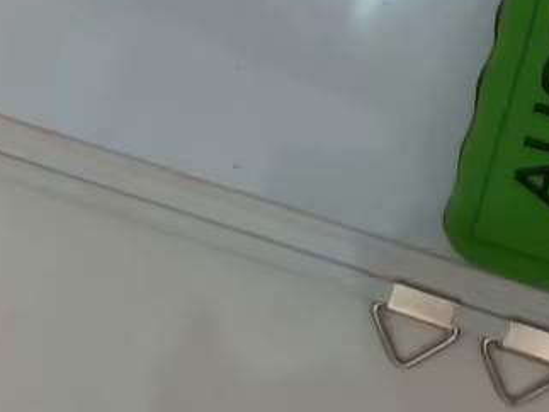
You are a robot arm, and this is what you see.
> Tell me the distance from the camera to the spot at (x=398, y=382).
12.1 inches
> What's the camera depth reading for the spot at (x=62, y=331)?
12.4 inches
> How far away does the spot at (x=405, y=366) sit from the point where this was shot?
12.0 inches
> the depth at the spot at (x=391, y=191)?
11.6 inches
